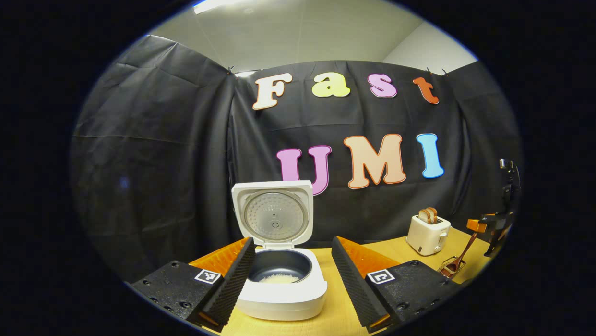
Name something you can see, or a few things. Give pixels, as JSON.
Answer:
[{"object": "white rice cooker", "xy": [281, 284]}, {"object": "spoon", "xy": [456, 263]}, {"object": "toaster", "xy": [427, 234]}]

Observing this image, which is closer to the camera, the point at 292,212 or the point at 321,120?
the point at 292,212

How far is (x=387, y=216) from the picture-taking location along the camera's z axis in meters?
0.741

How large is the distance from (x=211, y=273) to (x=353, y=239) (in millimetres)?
905

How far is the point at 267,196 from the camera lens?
1.336ft

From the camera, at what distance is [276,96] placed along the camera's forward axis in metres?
0.952

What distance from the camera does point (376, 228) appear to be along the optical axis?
751 millimetres

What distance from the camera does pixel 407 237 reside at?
0.561 m

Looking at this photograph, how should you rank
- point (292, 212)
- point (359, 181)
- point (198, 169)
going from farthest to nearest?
point (359, 181) → point (198, 169) → point (292, 212)

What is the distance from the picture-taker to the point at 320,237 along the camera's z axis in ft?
2.668

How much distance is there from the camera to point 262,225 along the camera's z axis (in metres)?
0.426

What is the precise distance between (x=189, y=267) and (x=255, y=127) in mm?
991

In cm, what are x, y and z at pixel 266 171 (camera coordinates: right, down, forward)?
(-19.3, 2.6, 91.5)

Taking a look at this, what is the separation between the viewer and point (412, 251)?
45.8 cm

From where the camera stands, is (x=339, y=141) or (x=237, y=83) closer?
(x=339, y=141)

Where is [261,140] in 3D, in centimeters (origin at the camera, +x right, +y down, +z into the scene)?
(-23.1, -19.7, 93.4)

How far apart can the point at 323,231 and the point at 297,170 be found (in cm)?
43.4

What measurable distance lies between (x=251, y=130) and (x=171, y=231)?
0.817 m
